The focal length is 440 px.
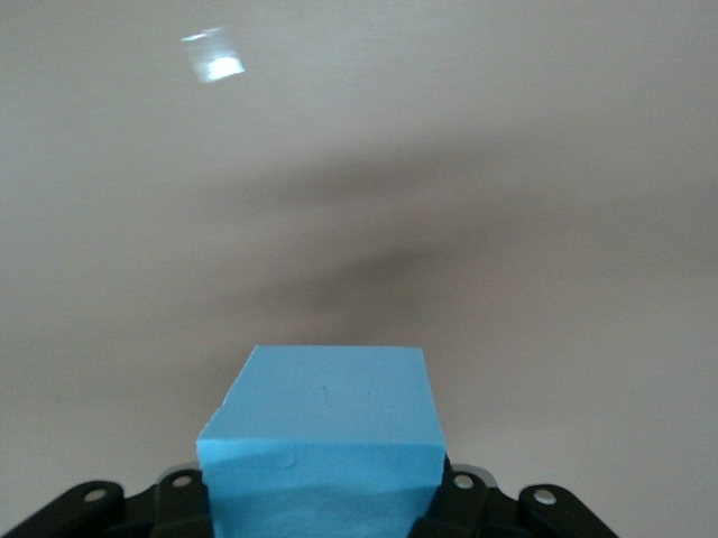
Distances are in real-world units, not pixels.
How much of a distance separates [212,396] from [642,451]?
0.41 m

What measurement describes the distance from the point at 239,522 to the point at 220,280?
0.25 meters

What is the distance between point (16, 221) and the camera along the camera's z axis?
325 mm

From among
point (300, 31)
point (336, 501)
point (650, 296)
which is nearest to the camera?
point (336, 501)

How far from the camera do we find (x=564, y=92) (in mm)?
296

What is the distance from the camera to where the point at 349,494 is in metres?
0.11

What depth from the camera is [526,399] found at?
39.4 centimetres

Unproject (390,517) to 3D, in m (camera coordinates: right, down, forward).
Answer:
(0.008, 0.065, 0.116)

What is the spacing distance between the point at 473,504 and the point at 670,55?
0.33 m

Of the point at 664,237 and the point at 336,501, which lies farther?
the point at 664,237

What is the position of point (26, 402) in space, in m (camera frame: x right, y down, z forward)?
(-0.302, 0.116, 0.387)

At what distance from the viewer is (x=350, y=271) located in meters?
0.34

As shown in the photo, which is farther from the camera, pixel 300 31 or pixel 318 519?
pixel 300 31

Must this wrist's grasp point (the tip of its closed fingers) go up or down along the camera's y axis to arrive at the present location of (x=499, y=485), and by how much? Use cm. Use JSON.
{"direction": "down", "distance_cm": 15.1}

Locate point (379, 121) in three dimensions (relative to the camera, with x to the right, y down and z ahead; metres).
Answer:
(0.012, -0.106, 0.301)

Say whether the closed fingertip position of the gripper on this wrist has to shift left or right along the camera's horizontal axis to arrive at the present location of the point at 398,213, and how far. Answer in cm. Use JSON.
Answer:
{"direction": "right", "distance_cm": 3.8}

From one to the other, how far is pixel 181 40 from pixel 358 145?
13.3cm

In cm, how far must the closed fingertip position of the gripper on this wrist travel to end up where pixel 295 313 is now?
20.1

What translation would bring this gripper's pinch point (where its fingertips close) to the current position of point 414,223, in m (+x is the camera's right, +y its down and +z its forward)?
(0.050, -0.100, 0.166)

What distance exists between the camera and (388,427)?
0.374ft

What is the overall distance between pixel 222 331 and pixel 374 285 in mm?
133

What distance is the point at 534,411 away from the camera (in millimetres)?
399

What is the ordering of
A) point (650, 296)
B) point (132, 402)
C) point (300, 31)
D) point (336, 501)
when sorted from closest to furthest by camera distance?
point (336, 501)
point (300, 31)
point (650, 296)
point (132, 402)

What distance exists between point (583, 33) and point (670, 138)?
0.331 feet

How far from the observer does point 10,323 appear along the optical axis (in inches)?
14.10

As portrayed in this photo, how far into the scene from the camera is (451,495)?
107mm

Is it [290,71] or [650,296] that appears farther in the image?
[650,296]
